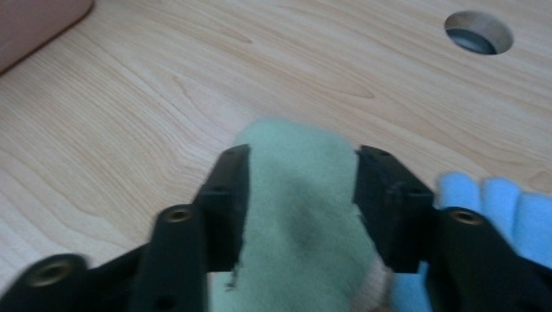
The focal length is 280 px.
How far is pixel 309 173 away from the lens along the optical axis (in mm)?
121

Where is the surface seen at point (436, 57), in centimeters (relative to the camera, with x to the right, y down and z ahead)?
(11.7, -7.1, 20.5)

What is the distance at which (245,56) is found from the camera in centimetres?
20.5

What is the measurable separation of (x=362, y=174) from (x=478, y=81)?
166 mm

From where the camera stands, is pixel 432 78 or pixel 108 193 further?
pixel 432 78

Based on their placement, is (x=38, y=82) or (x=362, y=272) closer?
(x=362, y=272)

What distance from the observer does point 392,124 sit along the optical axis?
0.178 metres

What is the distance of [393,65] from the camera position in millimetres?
201

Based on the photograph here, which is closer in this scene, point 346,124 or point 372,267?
point 372,267

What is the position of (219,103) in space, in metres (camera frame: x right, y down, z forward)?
(-0.037, -0.034, 0.186)

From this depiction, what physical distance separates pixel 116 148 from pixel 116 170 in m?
0.015

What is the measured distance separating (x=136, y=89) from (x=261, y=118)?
8.9cm

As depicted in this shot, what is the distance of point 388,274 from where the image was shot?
0.434 feet

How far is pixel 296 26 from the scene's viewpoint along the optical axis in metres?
0.220

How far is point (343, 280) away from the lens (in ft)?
0.352

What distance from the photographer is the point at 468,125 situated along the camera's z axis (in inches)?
6.98

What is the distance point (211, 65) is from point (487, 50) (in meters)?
0.207
